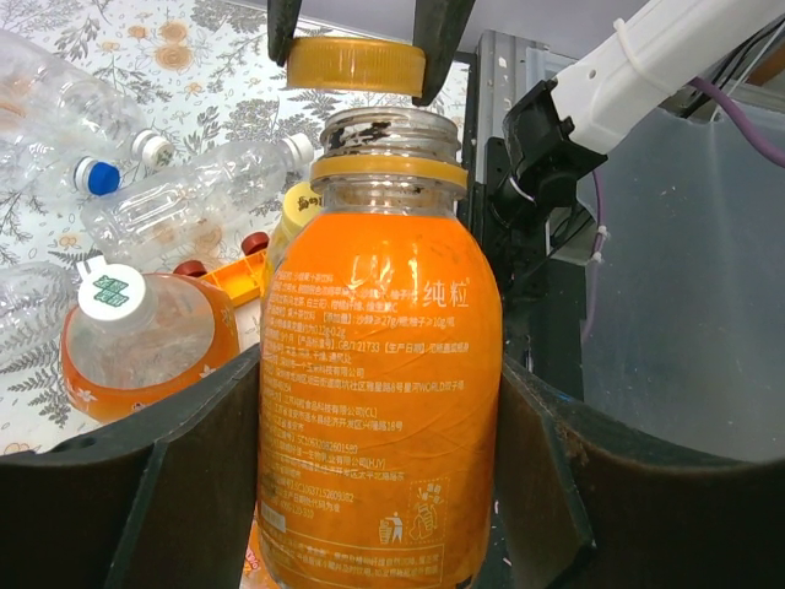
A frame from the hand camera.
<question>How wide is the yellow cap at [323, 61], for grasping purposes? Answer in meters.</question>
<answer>0.011</answer>
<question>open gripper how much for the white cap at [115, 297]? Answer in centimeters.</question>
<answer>2.9</answer>
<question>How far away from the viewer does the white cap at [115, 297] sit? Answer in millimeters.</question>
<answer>216</answer>
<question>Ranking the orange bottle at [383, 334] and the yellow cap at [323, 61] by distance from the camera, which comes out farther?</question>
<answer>yellow cap</answer>
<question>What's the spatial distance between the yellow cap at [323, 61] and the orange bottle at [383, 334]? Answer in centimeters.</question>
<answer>7.2</answer>
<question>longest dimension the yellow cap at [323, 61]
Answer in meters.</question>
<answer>0.036</answer>
